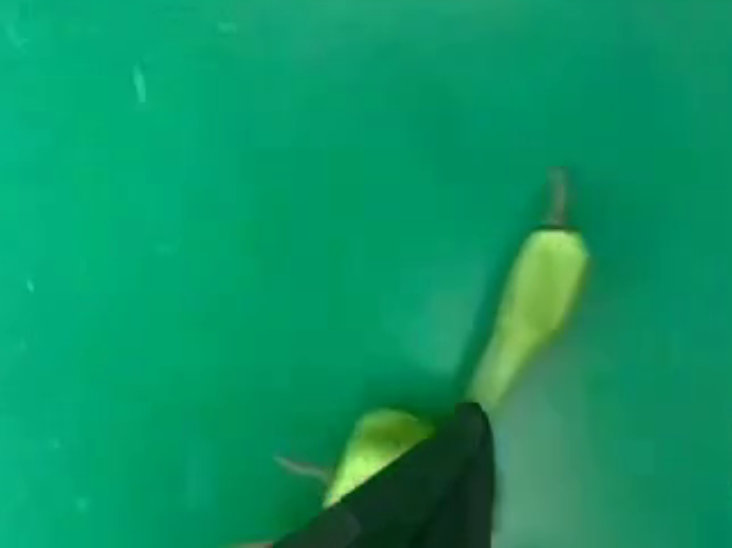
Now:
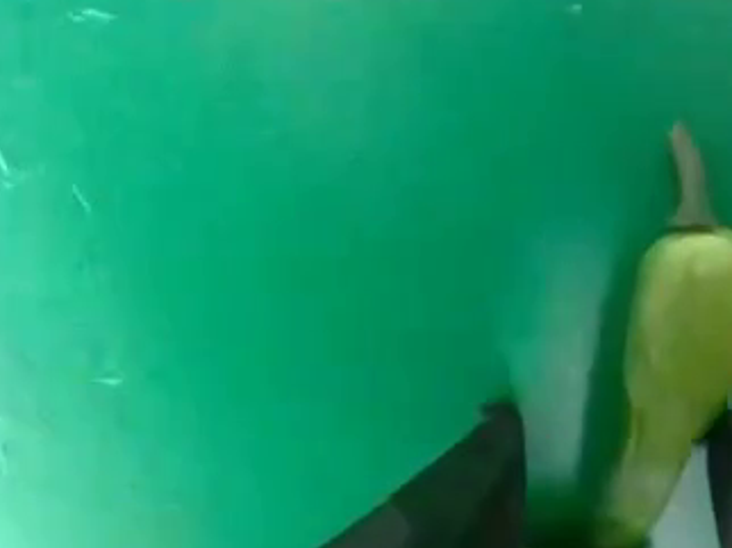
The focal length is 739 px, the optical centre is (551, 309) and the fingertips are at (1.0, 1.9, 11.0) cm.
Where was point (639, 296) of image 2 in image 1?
[514, 268]
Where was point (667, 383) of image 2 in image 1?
[525, 316]
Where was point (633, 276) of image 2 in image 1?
[503, 265]
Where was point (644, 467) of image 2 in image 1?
[496, 366]
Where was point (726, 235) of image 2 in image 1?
[574, 235]
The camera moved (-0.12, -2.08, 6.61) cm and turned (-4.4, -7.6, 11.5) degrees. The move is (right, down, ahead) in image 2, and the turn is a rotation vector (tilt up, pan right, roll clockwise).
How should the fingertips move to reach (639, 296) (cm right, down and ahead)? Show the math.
Match in image 1: (514, 268)
Lens distortion: small
With the camera's turn undone = (514, 268) rotated by (4.4, 7.6, -11.5) degrees = (598, 209)
Disparity in y = 209 - 296 = -87 px
Pixels from centre = 209 - 309 = -100 px
Depth = (focal length × move down - pixels from centre × move ahead) / disparity = (739 × (-2.08) - (-100) × 6.61) / (-87) = (-1537.12 - (-661)) / (-87) = -876.12 / (-87) = 10.1 cm
Right of the camera = (x - centre x) × depth / focal length = (639 - 551) × 10.1 / 739 = 1.2 cm
Down from the camera = (y - centre y) × depth / focal length = (296 - 309) × 10.1 / 739 = -0.2 cm
From the fingertips = (right, down, depth) - fingertips = (1.2, -0.2, 10.1) - (1.0, 1.9, 11.0) = (0.2, -2.1, -0.9) cm
Between the fingers? no
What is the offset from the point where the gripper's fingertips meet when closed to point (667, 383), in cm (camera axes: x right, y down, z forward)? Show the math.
Match in image 1: (525, 316)
Lens distortion: small
With the camera's turn undone = (525, 316) rotated by (4.4, 7.6, -11.5) degrees = (619, 255)
Disparity in y = 255 - 383 = -128 px
Pixels from centre = 255 - 309 = -54 px
Depth = (focal length × move down - pixels from centre × move ahead) / disparity = (739 × (-2.08) - (-54) × 6.61) / (-128) = (-1537.12 - (-356.94)) / (-128) = -1180.18 / (-128) = 9.2 cm
Right of the camera = (x - centre x) × depth / focal length = (667 - 551) × 9.2 / 739 = 1.4 cm
Down from the camera = (y - centre y) × depth / focal length = (383 - 309) × 9.2 / 739 = 0.9 cm
From the fingertips = (right, down, depth) - fingertips = (1.4, 0.9, 9.2) - (1.0, 1.9, 11.0) = (0.4, -1.0, -1.8) cm
Between the fingers? maybe
